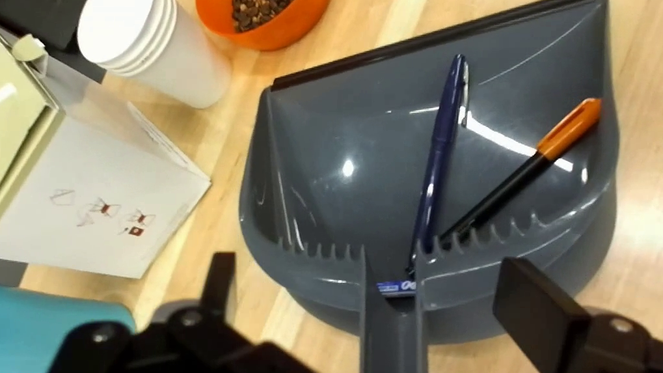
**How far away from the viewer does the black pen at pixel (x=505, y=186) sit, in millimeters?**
288 millimeters

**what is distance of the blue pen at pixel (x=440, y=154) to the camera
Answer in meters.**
0.310 meters

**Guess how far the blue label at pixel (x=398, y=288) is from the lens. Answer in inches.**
11.6 inches

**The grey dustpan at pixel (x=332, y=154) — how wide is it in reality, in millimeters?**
193 millimeters

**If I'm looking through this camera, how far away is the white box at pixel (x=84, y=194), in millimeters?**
334 millimeters

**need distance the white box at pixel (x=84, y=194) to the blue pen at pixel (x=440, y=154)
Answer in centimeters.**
24.3 centimeters

